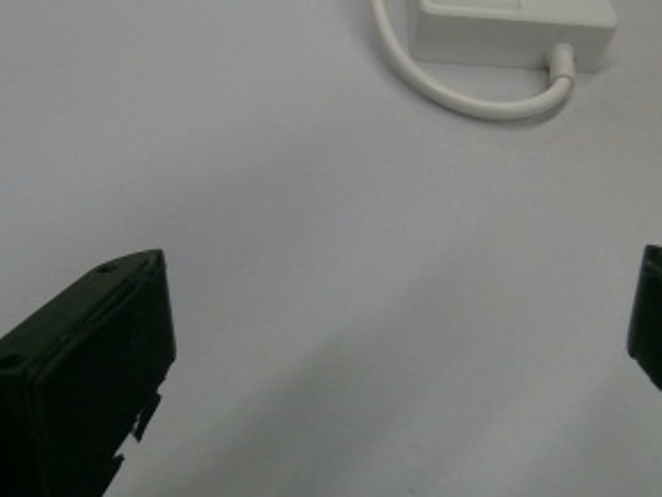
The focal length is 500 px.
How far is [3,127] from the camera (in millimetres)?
194

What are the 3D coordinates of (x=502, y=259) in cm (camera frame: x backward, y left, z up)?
(-16.7, -5.9, -0.4)

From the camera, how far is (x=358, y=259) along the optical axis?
16.6 centimetres

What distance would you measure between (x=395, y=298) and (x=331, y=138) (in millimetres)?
73

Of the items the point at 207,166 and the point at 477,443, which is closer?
the point at 477,443

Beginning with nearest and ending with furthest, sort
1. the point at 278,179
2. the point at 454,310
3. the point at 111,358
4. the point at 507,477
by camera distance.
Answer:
the point at 111,358, the point at 507,477, the point at 454,310, the point at 278,179

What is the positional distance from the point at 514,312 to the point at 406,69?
111mm

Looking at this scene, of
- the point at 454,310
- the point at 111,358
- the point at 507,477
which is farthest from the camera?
the point at 454,310

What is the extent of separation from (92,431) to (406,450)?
89 millimetres

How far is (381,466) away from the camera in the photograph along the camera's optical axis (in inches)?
5.22

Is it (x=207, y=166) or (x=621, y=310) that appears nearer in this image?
(x=621, y=310)

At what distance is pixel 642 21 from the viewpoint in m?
0.247

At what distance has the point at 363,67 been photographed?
0.718ft

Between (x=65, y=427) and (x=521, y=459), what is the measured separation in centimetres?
11.6

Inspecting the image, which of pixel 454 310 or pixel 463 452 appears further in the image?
pixel 454 310

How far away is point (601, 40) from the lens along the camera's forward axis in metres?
0.209

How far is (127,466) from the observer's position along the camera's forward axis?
132 millimetres

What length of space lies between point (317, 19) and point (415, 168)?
101 mm

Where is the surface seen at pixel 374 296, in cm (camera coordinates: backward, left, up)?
(-15.9, -1.4, -1.5)

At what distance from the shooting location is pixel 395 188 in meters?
0.182

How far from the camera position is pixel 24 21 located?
0.229 metres

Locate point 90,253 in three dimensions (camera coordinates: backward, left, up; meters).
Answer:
(-0.165, 0.079, -0.001)

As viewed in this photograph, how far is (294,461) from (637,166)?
0.170 metres
